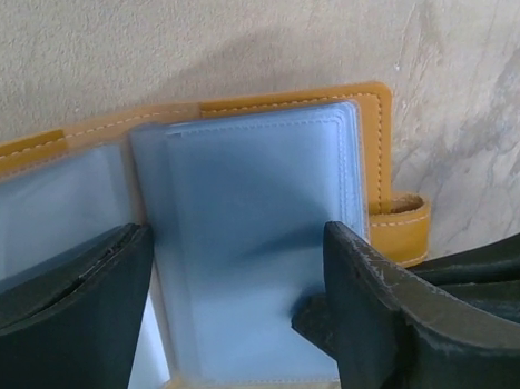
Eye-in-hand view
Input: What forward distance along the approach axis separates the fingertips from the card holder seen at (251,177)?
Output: About 1.0 centimetres.
